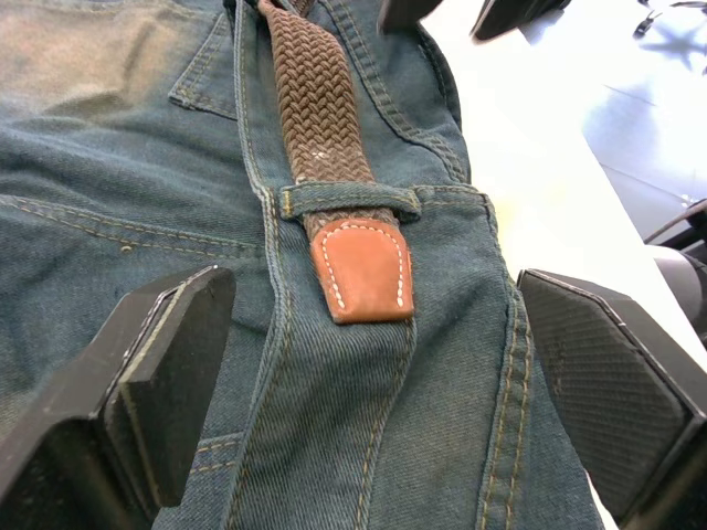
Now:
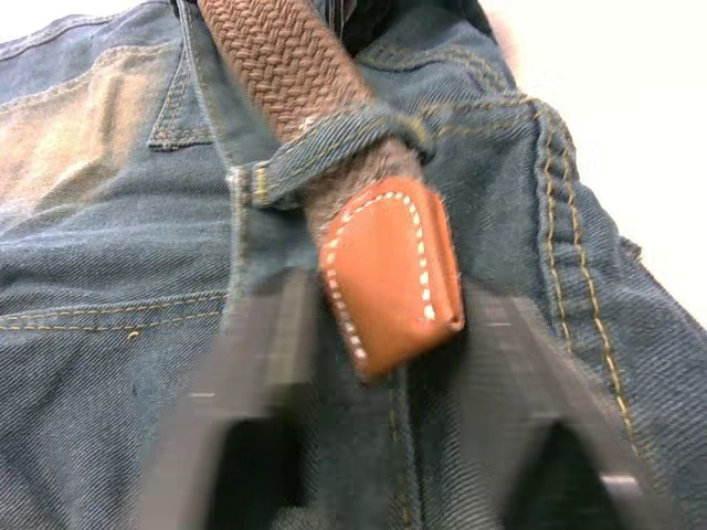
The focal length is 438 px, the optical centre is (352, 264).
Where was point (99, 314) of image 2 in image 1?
[101, 222]
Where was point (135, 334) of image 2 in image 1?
[128, 248]
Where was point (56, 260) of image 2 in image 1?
[74, 165]
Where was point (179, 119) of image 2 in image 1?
[201, 85]
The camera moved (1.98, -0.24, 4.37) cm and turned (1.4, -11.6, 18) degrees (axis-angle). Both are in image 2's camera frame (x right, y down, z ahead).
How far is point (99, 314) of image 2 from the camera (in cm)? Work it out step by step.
In image 1: (101, 222)
Lens distortion: small
Without the rotation = (101, 222) rotated by (-1.4, 11.6, -18) degrees = (208, 295)
Parallax in x = 208 - 99 = 109 px
Pixels from centre = 208 - 352 = -144 px
Depth = (focal length × move right - pixels from centre × move ahead) / parallax = (438 × 1.98 - (-144) × 4.37) / 109 = (867.24 - (-629.28)) / 109 = 1496.52 / 109 = 13.7 cm
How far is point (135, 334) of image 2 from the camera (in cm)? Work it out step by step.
In image 1: (128, 248)
Lens distortion: small
Without the rotation = (128, 248) rotated by (-1.4, 11.6, -18) degrees = (236, 311)
Parallax in x = 236 - 135 = 101 px
Pixels from centre = 236 - 352 = -116 px
Depth = (focal length × move right - pixels from centre × move ahead) / parallax = (438 × 1.98 - (-116) × 4.37) / 101 = (867.24 - (-506.92)) / 101 = 1374.16 / 101 = 13.6 cm
